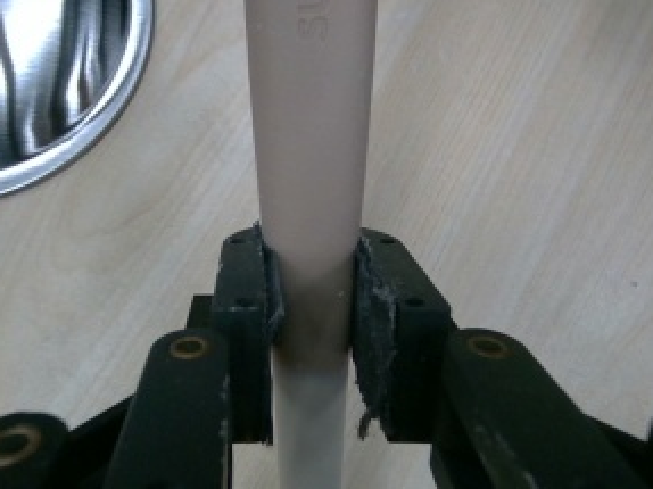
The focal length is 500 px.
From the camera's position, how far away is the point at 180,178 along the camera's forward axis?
7.15 inches

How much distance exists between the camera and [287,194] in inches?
3.30

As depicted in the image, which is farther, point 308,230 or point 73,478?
point 308,230

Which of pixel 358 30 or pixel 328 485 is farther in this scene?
pixel 328 485

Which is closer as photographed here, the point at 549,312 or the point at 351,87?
the point at 351,87

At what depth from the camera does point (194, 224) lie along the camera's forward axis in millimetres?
180

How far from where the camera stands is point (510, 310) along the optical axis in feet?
0.606

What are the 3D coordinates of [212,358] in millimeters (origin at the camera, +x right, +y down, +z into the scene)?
(-16, 16, 68)

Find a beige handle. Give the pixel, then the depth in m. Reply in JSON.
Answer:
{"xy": [310, 133], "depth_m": 0.078}

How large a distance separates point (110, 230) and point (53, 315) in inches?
1.46

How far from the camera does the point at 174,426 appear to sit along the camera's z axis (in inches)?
2.17

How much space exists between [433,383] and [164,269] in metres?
0.125

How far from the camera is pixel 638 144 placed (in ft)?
0.649

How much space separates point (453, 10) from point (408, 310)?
165 millimetres

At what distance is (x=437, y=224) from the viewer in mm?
186

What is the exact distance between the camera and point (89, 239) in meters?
0.176

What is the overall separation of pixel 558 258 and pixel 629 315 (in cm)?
3.1

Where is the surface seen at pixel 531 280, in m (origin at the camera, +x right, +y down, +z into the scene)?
(0.073, 0.013, 0.187)
